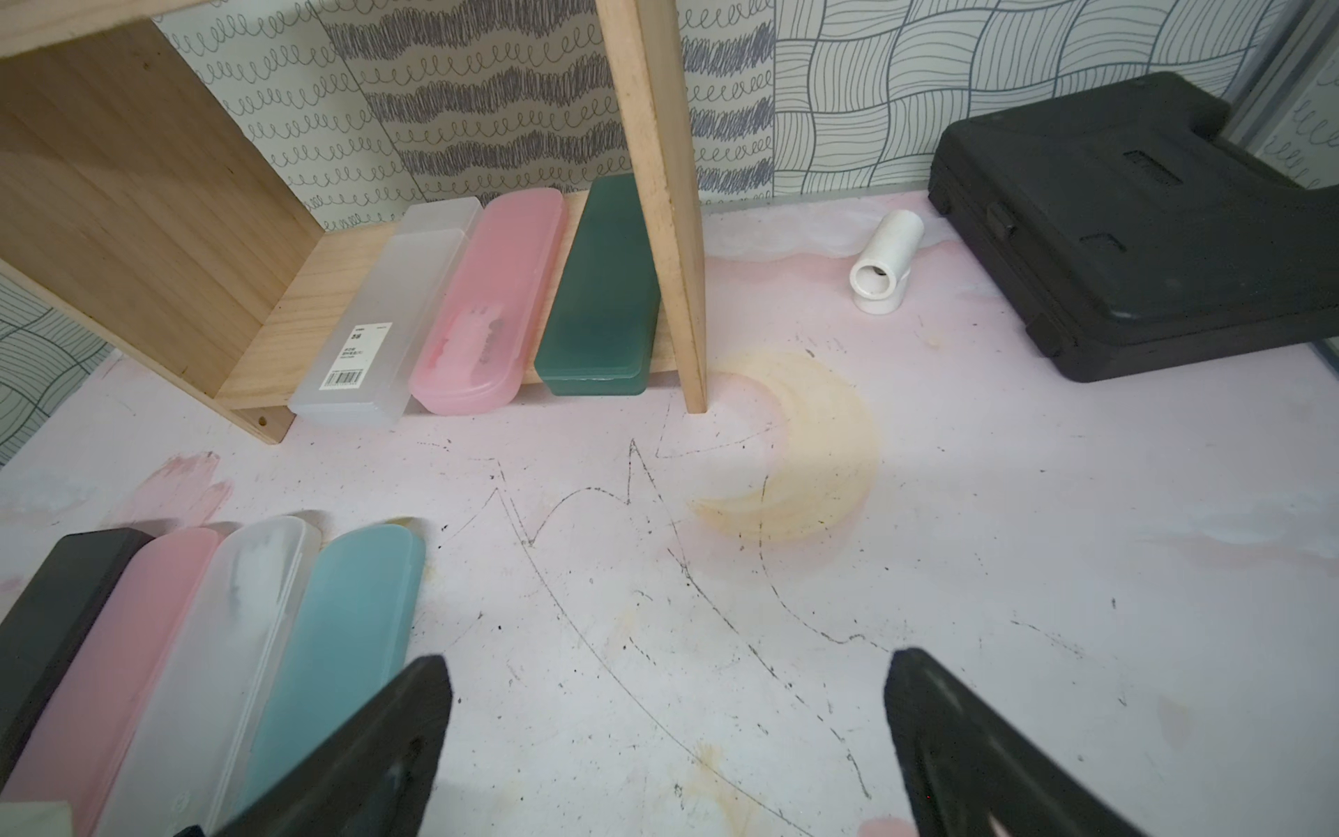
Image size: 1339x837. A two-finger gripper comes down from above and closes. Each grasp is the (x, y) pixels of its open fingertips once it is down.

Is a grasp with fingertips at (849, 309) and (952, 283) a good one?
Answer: No

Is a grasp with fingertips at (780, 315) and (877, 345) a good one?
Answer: No

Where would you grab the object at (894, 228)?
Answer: [[838, 259], [939, 281]]

